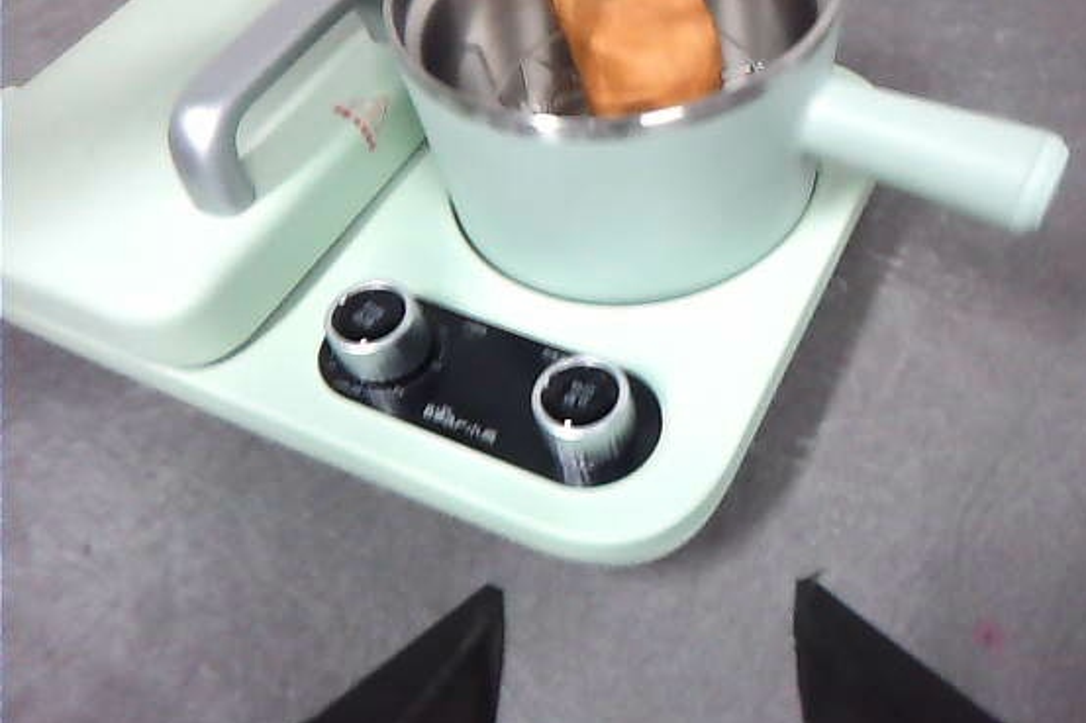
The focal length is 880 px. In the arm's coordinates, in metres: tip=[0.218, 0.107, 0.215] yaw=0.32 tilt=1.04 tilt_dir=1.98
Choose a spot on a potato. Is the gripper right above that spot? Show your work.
Potato: pixel (632, 22)
Where the gripper would land: below the picture
Error right in the picture ~ -0.012 m
Error up in the picture ~ 0.228 m
Picture right, in the arm's axes = (cos(yaw), sin(yaw)) = (cos(0.32), sin(0.32)) = (0.949, 0.315)
Picture up, in the arm's axes = (-sin(yaw), cos(yaw)) = (-0.315, 0.949)
Move = error right * picture right + error up * picture up = -0.012 * (0.949, 0.315) + 0.228 * (-0.315, 0.949) = (-0.083, 0.213) m
New position = tip + move = (0.218, 0.107) + (-0.083, 0.213) = (0.135, 0.320) m
Length of the move = sqrt((-0.083)**2 + 0.213**2) = 0.229 m
Lined up (within 0.02 m)? 0.229 >= 0.02, so no
